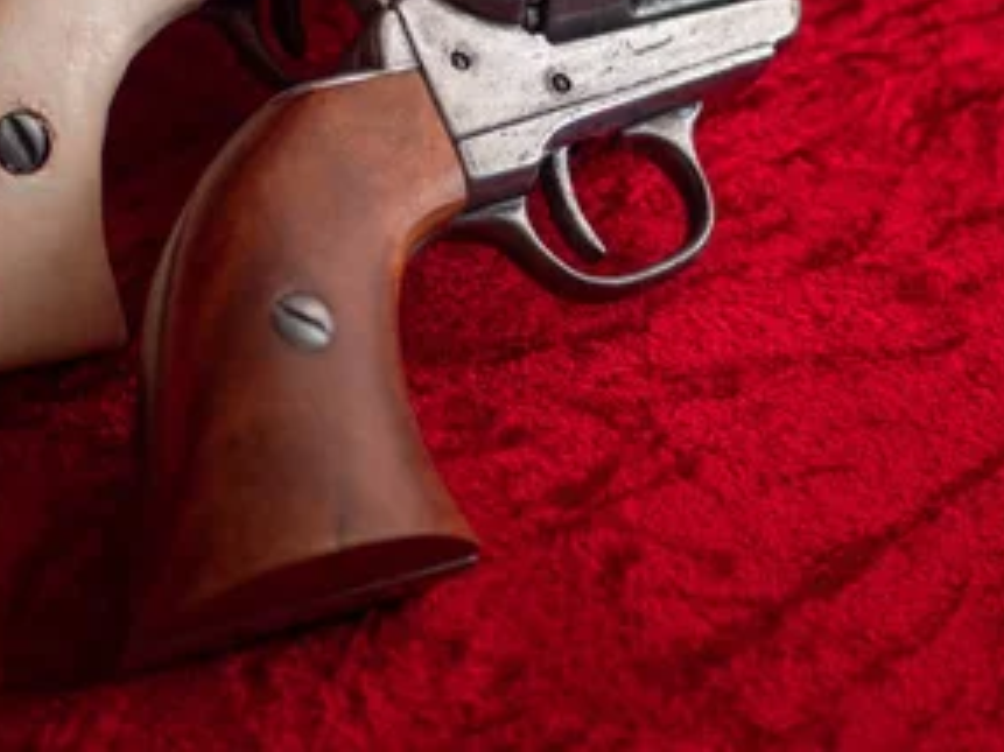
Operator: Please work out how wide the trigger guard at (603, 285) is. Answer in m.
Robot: around 0.038 m
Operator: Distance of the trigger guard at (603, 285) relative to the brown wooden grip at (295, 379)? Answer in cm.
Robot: around 7.8 cm
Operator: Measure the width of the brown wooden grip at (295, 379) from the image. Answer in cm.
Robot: around 4.3 cm
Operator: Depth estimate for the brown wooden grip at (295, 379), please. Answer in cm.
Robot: around 47.2 cm
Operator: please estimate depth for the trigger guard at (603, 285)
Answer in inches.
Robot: around 20.9 in
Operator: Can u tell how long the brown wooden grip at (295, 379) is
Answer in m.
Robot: around 0.090 m
